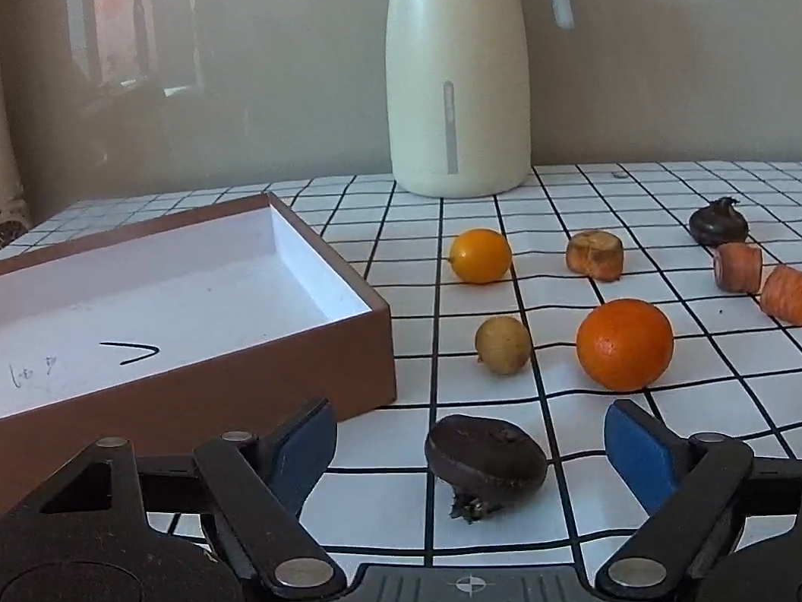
Q: Using a camera frame where z increases straight out from the lens, is the z value of the dark purple fruit at pixel (490, 462) smaller than that of the cream thermos jug?
A: yes
Q: Scrolling through this picture from its lower end, which of the cream thermos jug or the dark purple fruit at pixel (490, 462) do you come across first?
A: the dark purple fruit
Q: Assuming they are the same real size, which would fill less of this camera's frame, the cream thermos jug or the dark purple fruit at pixel (490, 462)?
A: the cream thermos jug
